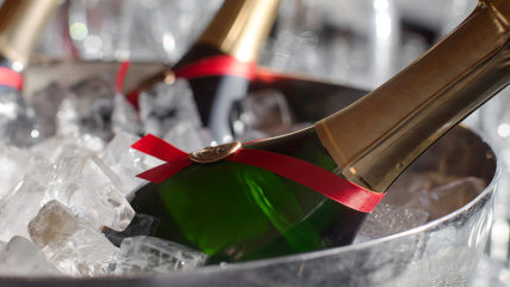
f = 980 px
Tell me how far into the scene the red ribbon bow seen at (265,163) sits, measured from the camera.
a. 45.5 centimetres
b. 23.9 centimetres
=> a
